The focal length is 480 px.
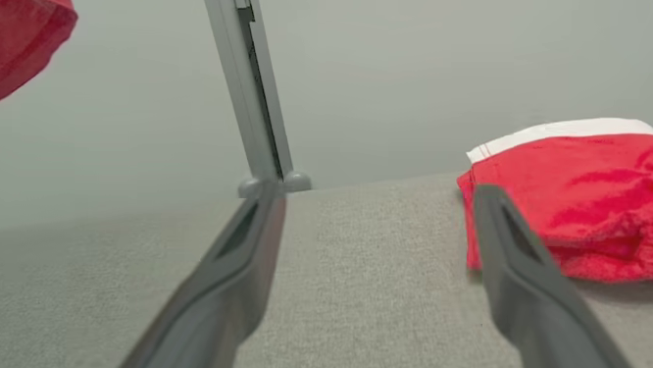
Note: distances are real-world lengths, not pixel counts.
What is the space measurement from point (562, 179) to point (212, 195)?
0.55 meters

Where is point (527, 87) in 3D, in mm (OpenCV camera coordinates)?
(274, -132, 623)

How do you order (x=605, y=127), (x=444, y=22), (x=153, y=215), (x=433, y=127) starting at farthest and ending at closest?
(x=433, y=127) → (x=444, y=22) → (x=153, y=215) → (x=605, y=127)

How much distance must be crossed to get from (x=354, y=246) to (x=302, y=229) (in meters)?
0.05

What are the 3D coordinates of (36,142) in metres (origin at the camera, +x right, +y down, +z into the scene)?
(-0.405, -0.059, 0.718)

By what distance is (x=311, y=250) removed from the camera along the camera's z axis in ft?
1.10

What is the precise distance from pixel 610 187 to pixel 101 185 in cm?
69.0

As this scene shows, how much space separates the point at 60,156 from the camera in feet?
2.38

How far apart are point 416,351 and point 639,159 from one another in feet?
0.67

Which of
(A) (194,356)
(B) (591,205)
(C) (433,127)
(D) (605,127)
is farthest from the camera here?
(C) (433,127)

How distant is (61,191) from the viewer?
75.6cm

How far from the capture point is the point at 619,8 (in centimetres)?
56.3

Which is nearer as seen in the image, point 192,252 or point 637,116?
point 192,252

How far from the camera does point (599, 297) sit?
249mm

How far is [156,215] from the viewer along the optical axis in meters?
0.44

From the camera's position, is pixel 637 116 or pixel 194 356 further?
pixel 637 116

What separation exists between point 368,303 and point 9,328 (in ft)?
0.73

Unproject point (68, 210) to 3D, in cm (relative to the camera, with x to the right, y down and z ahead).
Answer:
(-38.8, 3.9, 77.1)

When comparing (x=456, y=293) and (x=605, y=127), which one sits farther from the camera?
(x=605, y=127)

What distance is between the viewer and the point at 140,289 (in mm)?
326

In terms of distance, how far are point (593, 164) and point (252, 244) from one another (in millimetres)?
288

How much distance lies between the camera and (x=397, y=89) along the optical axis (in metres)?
0.64

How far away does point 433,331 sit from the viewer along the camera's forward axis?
0.822ft
